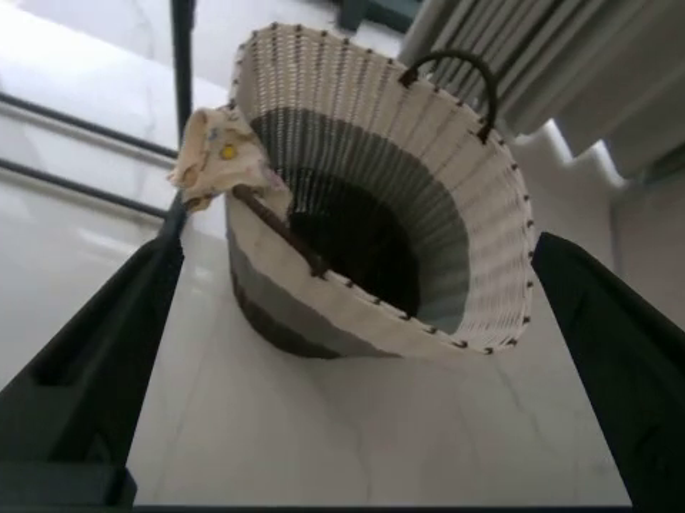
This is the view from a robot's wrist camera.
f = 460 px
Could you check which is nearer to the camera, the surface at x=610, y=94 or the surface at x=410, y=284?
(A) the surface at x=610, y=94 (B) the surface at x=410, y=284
(B)
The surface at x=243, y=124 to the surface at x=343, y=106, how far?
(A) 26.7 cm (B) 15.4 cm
(A)
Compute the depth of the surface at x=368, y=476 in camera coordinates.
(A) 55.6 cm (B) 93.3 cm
(B)
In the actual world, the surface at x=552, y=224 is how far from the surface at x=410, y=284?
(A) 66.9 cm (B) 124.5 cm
(A)
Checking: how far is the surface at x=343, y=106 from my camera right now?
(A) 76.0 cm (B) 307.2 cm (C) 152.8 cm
(A)
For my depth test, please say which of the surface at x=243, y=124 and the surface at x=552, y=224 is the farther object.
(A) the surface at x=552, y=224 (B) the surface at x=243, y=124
(A)
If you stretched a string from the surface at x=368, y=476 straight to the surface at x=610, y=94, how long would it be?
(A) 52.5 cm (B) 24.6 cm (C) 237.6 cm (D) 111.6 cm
(D)
